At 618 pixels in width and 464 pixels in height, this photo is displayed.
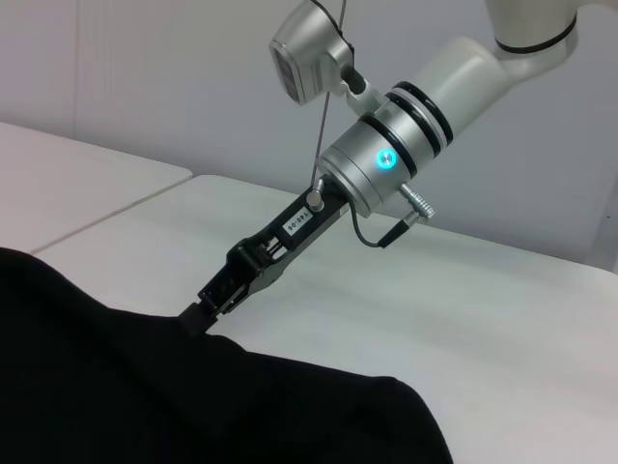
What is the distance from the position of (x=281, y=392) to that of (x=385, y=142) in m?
0.190

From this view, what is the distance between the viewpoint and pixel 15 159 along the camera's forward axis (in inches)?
30.04

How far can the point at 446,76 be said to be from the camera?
0.432m

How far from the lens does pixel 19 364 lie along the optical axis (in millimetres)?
376

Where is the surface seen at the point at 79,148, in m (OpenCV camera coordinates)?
(-0.322, -0.125, 0.858)

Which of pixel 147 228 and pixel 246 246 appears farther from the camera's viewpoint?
pixel 147 228

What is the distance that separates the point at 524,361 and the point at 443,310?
0.088 meters

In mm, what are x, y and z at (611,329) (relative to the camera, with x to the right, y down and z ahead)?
(304, 93, 585)

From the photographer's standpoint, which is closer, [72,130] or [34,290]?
[34,290]

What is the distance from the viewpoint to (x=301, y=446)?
13.53 inches

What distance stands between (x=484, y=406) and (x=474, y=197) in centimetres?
42.7

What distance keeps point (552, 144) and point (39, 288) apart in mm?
625

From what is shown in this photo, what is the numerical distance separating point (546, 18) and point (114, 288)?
15.32 inches

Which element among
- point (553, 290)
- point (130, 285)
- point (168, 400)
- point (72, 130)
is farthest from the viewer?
point (72, 130)

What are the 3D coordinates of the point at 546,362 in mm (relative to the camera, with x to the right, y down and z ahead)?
(206, 109, 503)

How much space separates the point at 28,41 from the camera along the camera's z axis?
879 millimetres

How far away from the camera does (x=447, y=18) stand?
74.6 cm

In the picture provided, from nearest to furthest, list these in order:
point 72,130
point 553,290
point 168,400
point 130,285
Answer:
point 168,400 → point 130,285 → point 553,290 → point 72,130

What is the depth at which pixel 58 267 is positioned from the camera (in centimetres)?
51.2

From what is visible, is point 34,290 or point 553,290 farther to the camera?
point 553,290

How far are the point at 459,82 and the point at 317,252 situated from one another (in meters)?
0.268

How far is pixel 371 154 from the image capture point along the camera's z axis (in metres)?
0.424

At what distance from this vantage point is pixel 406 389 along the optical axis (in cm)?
40.7
